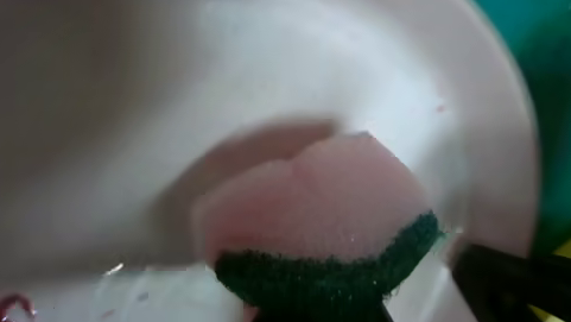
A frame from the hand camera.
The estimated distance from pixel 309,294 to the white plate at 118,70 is 5.6cm.
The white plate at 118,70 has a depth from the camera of 7.8cm.
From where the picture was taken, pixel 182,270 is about 10.0cm away.
